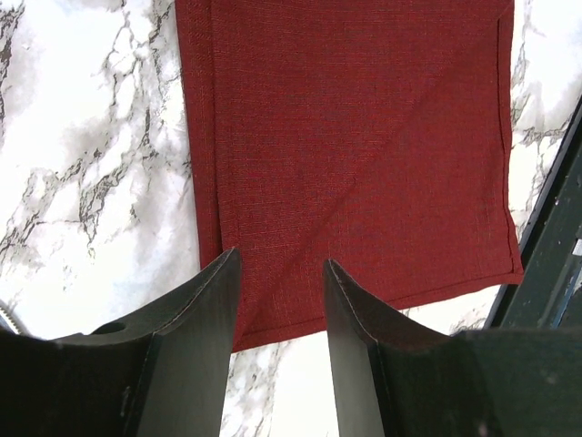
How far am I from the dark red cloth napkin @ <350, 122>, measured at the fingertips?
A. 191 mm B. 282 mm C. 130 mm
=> C
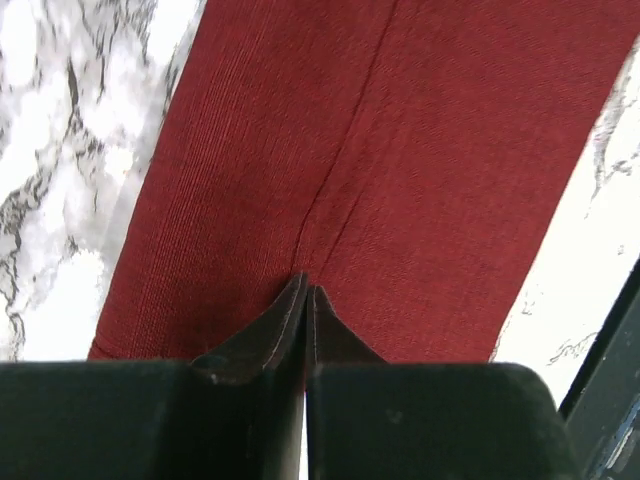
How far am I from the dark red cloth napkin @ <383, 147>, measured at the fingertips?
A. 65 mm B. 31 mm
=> A
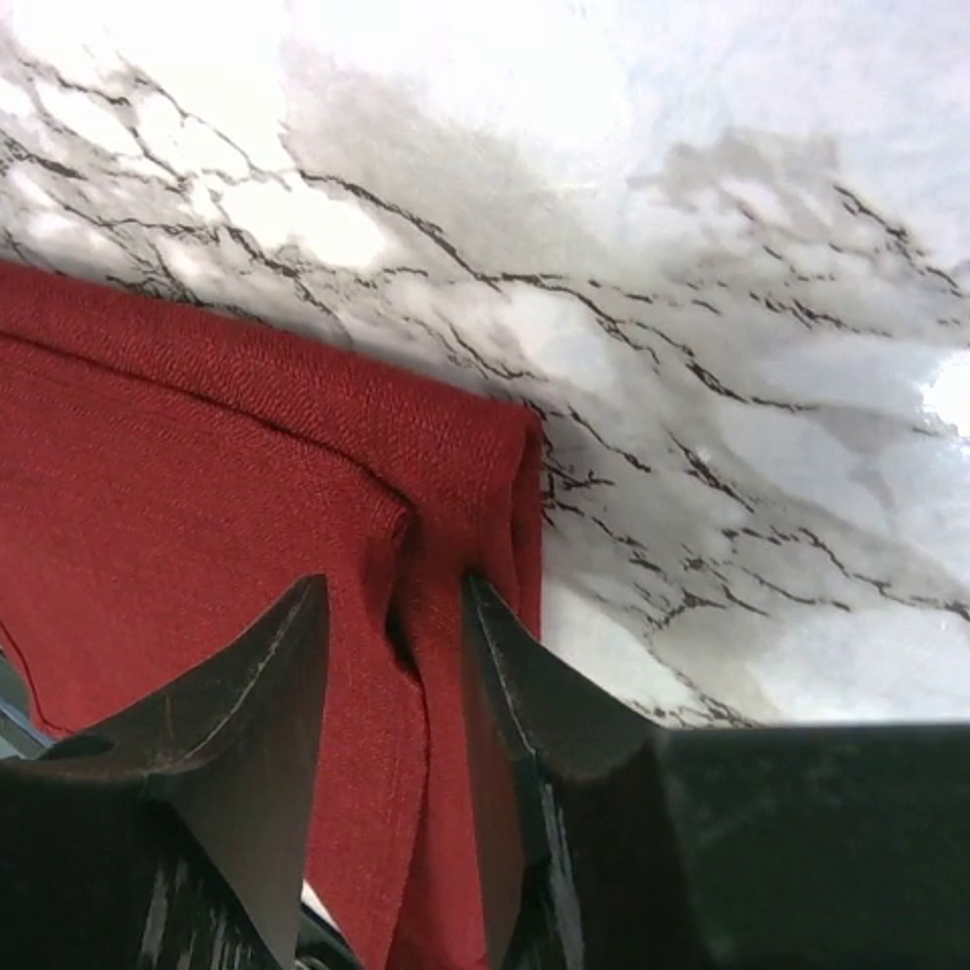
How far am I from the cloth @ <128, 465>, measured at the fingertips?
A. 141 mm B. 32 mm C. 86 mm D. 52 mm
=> C
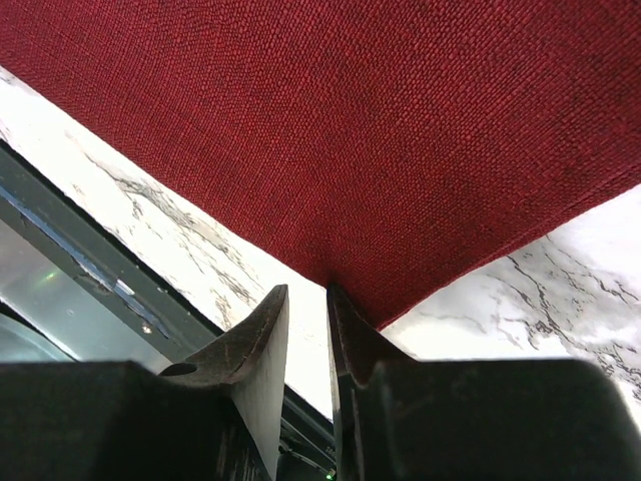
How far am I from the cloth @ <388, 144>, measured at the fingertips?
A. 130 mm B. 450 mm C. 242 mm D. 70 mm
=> D
